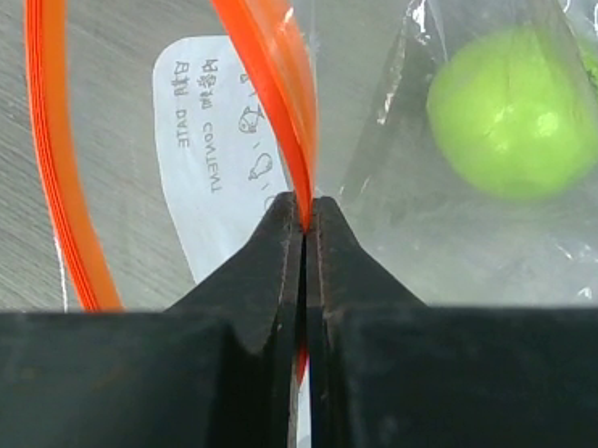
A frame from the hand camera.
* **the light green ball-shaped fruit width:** 2.7 in
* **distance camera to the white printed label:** 13.5 in
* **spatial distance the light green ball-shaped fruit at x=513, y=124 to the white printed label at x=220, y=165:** 6.1 in
